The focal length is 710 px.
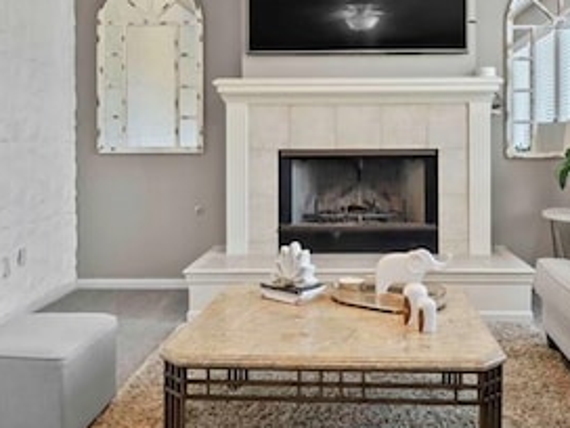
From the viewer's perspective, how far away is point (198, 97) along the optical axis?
5.01 m

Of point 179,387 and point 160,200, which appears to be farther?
point 160,200

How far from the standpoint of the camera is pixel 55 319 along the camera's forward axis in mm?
2850

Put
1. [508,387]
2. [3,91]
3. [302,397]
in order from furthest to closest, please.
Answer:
[3,91]
[508,387]
[302,397]

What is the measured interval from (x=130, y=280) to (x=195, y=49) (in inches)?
66.8

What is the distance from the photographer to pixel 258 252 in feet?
15.4

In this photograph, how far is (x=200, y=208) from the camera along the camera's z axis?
16.7 ft

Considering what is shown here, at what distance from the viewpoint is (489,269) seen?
4.10 metres

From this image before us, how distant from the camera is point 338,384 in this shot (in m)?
2.17

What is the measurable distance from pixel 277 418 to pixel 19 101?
264 cm

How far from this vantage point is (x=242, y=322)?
7.98 ft

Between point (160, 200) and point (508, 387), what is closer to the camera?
point (508, 387)

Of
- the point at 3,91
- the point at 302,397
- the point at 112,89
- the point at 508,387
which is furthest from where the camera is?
the point at 112,89

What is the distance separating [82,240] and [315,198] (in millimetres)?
1706

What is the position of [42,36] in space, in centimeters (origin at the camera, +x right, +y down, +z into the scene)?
(-154, -115, 460)

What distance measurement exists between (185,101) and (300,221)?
119 centimetres

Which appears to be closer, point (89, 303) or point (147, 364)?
point (147, 364)

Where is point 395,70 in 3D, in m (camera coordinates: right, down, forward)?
(0.75, -0.97, 4.66)

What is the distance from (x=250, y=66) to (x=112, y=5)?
3.69 ft

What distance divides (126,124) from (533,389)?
3324 millimetres

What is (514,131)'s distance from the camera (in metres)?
4.86

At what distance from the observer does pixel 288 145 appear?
4614 mm

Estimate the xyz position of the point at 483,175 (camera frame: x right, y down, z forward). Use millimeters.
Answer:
(1288, -256, 4498)
